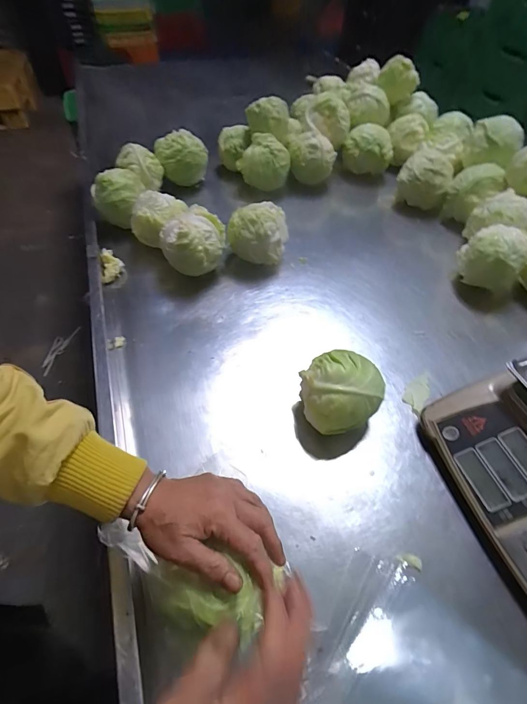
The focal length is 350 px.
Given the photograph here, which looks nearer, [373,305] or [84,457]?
[84,457]

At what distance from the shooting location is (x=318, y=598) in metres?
0.374

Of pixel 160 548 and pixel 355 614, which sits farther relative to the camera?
pixel 355 614

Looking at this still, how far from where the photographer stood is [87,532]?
3.618 feet

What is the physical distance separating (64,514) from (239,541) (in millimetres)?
1072

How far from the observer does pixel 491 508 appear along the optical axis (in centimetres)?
40.7

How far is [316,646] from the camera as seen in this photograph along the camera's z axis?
1.160 feet

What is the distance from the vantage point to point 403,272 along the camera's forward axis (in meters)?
0.692

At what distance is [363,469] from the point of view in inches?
18.60

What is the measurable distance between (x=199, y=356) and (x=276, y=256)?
9.63 inches

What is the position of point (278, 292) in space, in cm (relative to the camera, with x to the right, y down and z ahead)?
(2.8, -10.9, 64.2)

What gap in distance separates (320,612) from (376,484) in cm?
16.2

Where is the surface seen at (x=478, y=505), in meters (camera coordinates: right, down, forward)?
(0.258, 0.184, 0.416)

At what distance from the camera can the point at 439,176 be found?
0.739 metres

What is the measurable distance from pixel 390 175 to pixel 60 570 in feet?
4.792

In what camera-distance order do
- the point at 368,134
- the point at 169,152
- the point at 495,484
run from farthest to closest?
the point at 368,134, the point at 169,152, the point at 495,484

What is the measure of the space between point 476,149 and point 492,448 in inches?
25.10

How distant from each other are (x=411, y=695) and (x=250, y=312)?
513 millimetres

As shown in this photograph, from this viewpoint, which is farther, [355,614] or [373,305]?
[373,305]

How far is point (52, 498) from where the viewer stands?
282 millimetres

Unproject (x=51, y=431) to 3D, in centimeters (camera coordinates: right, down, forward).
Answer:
(-16.9, 6.3, 27.7)

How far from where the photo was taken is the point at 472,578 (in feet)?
1.273

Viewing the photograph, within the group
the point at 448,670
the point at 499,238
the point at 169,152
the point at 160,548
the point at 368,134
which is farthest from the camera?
the point at 368,134
